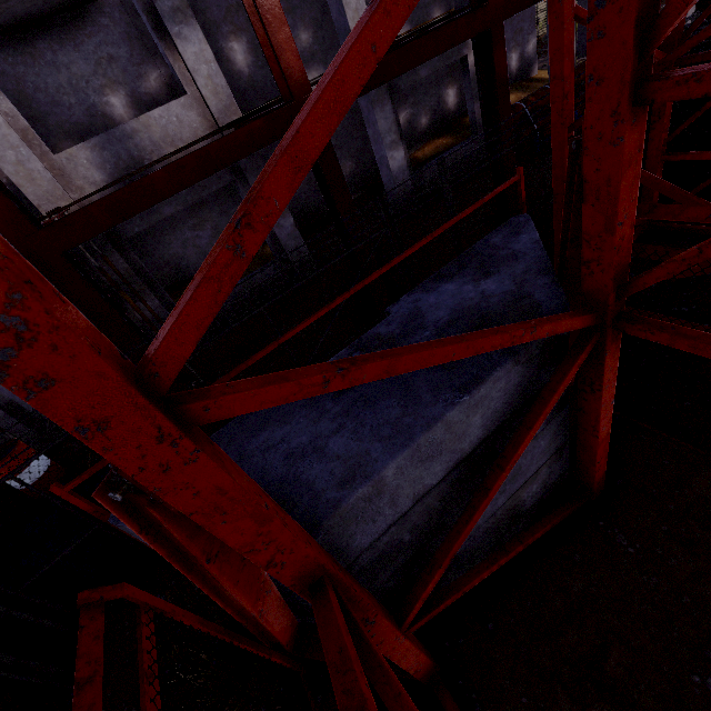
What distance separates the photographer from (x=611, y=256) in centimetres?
195

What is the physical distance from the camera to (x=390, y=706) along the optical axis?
1.51m

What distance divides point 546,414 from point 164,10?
962cm

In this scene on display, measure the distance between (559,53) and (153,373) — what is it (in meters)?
5.25

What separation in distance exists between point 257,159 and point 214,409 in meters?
9.13

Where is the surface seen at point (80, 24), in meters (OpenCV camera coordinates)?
(-7.00, -8.41, 9.05)

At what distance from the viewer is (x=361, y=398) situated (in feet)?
8.32

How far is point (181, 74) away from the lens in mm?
7391

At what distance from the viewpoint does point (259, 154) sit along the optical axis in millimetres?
8555

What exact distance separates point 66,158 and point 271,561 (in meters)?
9.01

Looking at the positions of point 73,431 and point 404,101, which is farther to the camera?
point 404,101

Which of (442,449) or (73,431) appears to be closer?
(73,431)

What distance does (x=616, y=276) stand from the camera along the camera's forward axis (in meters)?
2.04

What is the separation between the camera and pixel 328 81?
0.92 m

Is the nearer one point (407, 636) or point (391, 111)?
point (407, 636)

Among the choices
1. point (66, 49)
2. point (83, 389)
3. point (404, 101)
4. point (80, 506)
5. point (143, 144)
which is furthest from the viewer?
point (404, 101)

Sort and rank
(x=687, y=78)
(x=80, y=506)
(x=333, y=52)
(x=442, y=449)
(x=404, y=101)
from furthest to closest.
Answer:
(x=404, y=101) → (x=333, y=52) → (x=80, y=506) → (x=442, y=449) → (x=687, y=78)

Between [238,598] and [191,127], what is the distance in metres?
9.11

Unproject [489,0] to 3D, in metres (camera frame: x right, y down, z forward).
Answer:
(2.26, -5.99, 6.00)

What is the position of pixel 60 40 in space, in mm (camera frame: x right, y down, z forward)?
(-7448, -7953, 8977)

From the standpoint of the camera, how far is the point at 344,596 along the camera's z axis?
6.00 ft

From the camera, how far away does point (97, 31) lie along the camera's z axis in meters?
9.24

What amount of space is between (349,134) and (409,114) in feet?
9.74
